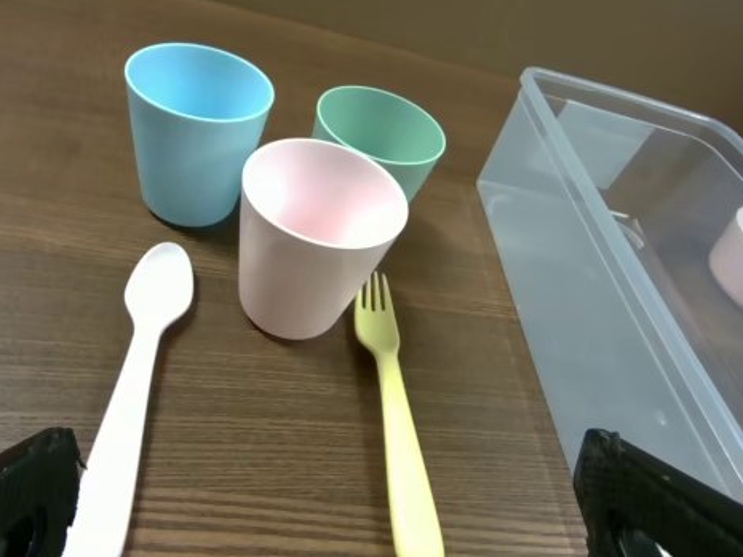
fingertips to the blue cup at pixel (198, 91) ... Left: 0.077 m / up: 0.033 m / forward: 0.248 m
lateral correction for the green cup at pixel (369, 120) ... Right: 0.025 m
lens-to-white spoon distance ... 0.265 m
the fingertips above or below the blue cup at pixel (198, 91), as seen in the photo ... Below
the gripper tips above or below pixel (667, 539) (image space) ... Above
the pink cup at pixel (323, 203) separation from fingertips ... 0.187 m
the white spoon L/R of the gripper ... Left
